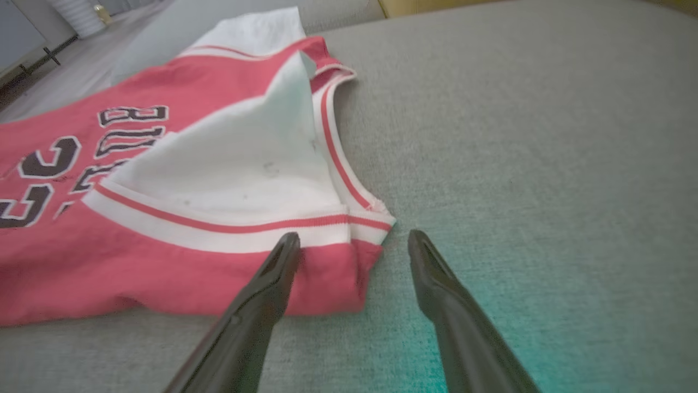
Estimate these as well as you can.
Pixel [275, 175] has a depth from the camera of 13.8 cm.
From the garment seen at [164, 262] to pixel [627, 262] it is 20.0 cm.
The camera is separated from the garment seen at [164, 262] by 12.3 cm.
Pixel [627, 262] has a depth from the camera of 10.4 cm.
